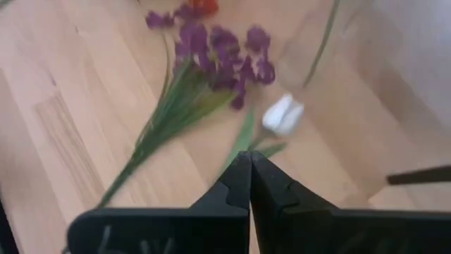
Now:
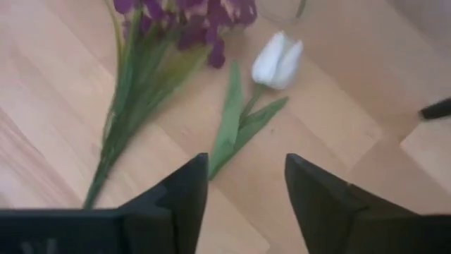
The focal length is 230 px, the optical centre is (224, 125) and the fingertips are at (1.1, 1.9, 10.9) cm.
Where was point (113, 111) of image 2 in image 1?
[150, 124]
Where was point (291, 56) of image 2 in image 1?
[294, 114]
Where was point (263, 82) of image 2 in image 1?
[269, 129]
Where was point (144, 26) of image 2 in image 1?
[191, 68]
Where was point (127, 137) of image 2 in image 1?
[155, 145]
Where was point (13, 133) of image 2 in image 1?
[66, 122]
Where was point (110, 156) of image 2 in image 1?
[138, 158]
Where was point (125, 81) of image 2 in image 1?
[167, 103]
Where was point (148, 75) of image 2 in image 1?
[186, 103]
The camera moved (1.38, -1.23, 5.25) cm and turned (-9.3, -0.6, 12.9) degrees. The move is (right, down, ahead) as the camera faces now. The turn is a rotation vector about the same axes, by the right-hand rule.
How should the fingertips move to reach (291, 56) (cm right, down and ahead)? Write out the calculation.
In image 1: (294, 114)
Lens distortion: small
Corrected for the turn = (294, 114) rotated by (9.3, 0.6, -12.9) degrees = (290, 60)
Parallax in y = 60 − 56 = 4 px, too small to triangulate
Estimated depth ≈ 17.3 cm
Right of the camera = (x − centre x) × depth / focal length = (291 − 224) × 17.3 / 230 = 5.0 cm
Down from the camera = (y − centre y) × depth / focal length = (56 − 125) × 17.3 / 230 = -5.2 cm
From the fingertips = (right, down, depth) − fingertips = (5.0, -5.2, 17.3) − (1.1, 1.9, 10.9) = (3.9, -7.1, 6.4) cm
Would the fingertips close on that exact spot? no
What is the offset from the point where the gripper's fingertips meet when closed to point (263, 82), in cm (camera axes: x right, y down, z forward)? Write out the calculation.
In image 1: (269, 129)
Lens distortion: small
Corrected for the turn = (269, 129) rotated by (9.3, 0.6, -12.9) degrees = (268, 81)
Parallax in x = 268 − 263 = 5 px, too small to triangulate
Estimated depth ≈ 18.0 cm
Right of the camera = (x − centre x) × depth / focal length = (263 − 224) × 18.0 / 230 = 3.1 cm
Down from the camera = (y − centre y) × depth / focal length = (82 − 125) × 18.0 / 230 = -3.4 cm
From the fingertips = (right, down, depth) − fingertips = (3.1, -3.4, 18.0) − (1.1, 1.9, 10.9) = (2.0, -5.3, 7.1) cm
Would the fingertips close on that exact spot? no
